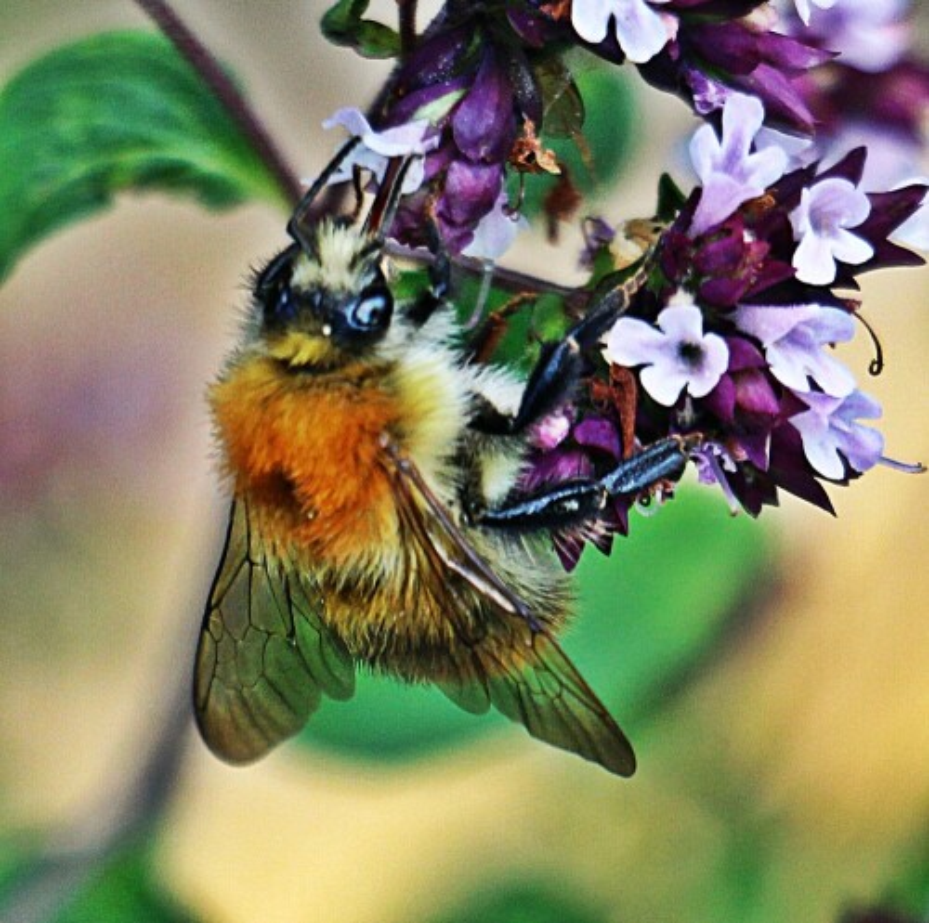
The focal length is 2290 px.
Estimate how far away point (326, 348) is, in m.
0.049
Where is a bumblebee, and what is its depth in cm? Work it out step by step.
Position in the image: (391, 506)
Endpoints: (329, 166), (463, 706)
Size in the image = sqrt((463 - 329)**2 + (706 - 166)**2) = 556 px
Actual size ~ 1.2 cm
Distance = focal length * actual size / size in the image = 2290 * 1.2 / 556 = 4.9 cm
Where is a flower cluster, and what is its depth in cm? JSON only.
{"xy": [758, 318], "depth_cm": 5.3}
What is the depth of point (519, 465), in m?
0.052
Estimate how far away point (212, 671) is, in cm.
5.3
